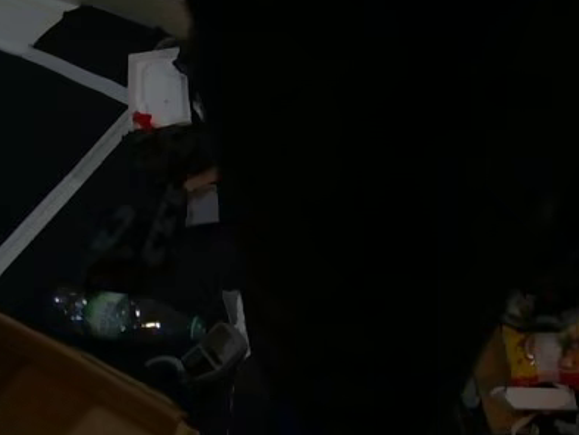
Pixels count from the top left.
Q1. Need to know if the point at (108,416) is further from the camera than the point at (49,30).
A1. no

Q2. Which is the more faraway one, the point at (174,36) or the point at (130,320)?
A2. point at (174,36)

Q3. In this picture, how far from the camera is the point at (184,313) (cm)? No need to be exact.
A3. 73

Q4. What distance is the point at (165,148) from the camera at (cm)? No need to be exact.
A4. 87

Q5. Please report the distance between the lens and the point at (570,410). Measure in cm. No need to be exact.
A5. 65

Q6. What is the direct line distance between the point at (184,313) and the point at (49,30) (cm)? No need to be exact.
A6. 68

Q7. Estimate the real-world distance between the point at (174,36) and the point at (130,320). Measure in cm. No need to be exact.
A7. 58

